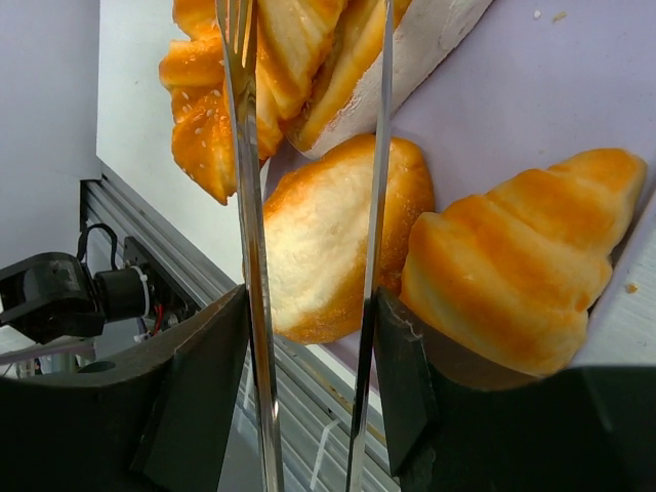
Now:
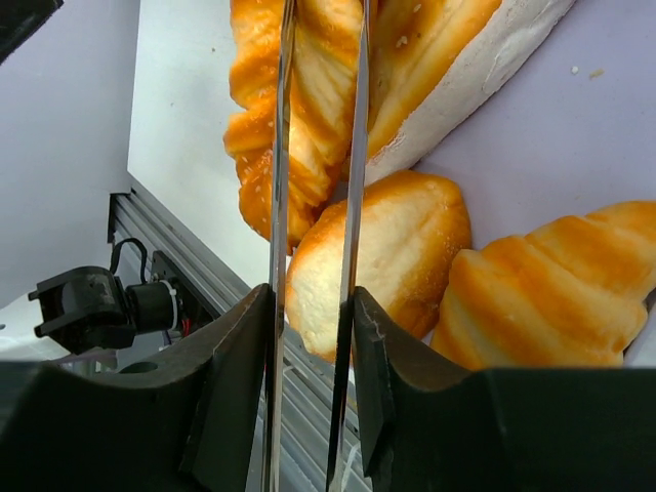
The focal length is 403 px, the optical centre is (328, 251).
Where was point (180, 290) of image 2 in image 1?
[152, 276]
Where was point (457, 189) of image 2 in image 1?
[418, 150]
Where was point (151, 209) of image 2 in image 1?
[122, 195]
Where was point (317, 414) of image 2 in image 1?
[291, 397]
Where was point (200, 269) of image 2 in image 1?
[172, 253]
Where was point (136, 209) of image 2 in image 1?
[108, 196]
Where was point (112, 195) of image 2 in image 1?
[82, 182]
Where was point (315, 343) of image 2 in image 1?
[276, 321]
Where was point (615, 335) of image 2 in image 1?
[578, 292]
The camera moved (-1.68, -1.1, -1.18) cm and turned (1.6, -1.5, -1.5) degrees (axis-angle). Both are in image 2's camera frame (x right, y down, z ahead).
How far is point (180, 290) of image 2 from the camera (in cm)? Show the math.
In image 1: (152, 276)
Lens distortion: small
Corrected for the turn = (152, 276) rotated by (-1.6, 1.5, 1.5) degrees = (163, 283)
Shift in x = 163 − 180 = -17 px
Pixels from centre = 163 − 328 = -165 px
Depth = (focal length × move right − pixels from centre × move ahead) / shift = (403 × (-1.68) − (-165) × (-1.18)) / (-17) = (-677.04 − 194.7) / (-17) = -871.74 / (-17) = 51.3 cm
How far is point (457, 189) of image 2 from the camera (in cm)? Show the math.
In image 1: (418, 150)
Lens distortion: small
Corrected for the turn = (418, 150) rotated by (-1.6, 1.5, 1.5) degrees = (431, 164)
Shift in x = 431 − 457 = -26 px
Pixels from centre = 431 − 328 = 103 px
Depth = (focal length × move right − pixels from centre × move ahead) / shift = (403 × (-1.68) − 103 × (-1.18)) / (-26) = (-677.04 − (-121.54)) / (-26) = -555.5 / (-26) = 21.4 cm
